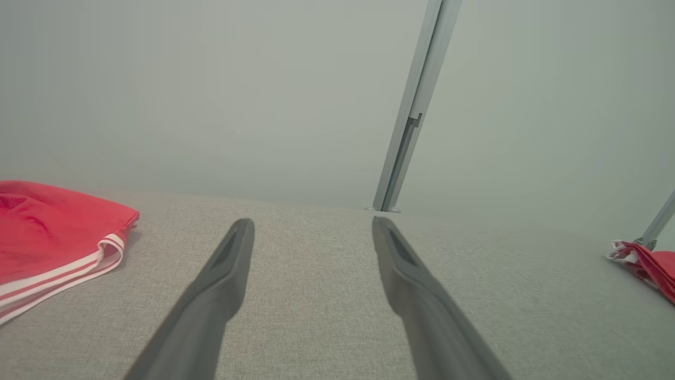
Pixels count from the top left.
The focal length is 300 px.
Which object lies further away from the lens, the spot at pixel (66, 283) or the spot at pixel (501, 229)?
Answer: The spot at pixel (501, 229)
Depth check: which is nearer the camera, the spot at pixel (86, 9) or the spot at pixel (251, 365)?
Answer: The spot at pixel (251, 365)
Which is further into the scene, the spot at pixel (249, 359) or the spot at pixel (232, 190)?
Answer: The spot at pixel (232, 190)
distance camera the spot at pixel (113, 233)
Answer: 10.2in
